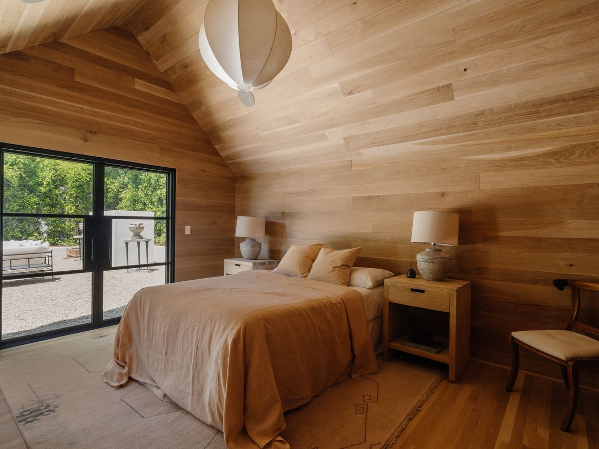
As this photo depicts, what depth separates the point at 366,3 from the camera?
2268 mm

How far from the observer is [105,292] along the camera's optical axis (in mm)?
3662

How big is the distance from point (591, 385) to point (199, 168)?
4482 millimetres

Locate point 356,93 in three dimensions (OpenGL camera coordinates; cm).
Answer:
(51, 117, -289)

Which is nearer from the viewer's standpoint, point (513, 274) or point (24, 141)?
point (513, 274)

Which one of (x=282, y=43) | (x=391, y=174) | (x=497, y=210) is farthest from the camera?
(x=391, y=174)

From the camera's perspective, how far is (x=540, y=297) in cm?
246

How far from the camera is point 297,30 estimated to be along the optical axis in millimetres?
2659

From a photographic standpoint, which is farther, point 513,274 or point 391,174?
point 391,174

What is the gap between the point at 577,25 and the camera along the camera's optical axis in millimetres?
1865

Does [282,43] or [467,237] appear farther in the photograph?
[467,237]

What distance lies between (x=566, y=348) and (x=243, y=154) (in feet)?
12.5

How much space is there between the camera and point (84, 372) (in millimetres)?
2519

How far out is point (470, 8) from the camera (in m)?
2.02

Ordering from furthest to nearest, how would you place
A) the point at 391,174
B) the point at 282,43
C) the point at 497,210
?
the point at 391,174
the point at 497,210
the point at 282,43

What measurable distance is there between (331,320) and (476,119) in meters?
1.93

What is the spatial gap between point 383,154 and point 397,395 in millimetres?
2153

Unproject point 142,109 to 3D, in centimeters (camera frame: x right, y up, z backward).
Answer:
(-180, 132, -380)

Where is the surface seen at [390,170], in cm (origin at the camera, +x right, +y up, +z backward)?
(92, 55, -328)

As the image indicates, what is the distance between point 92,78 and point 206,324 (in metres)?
2.99

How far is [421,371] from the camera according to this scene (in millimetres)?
2532

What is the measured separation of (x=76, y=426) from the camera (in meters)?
1.85

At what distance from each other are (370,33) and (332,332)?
7.23 feet
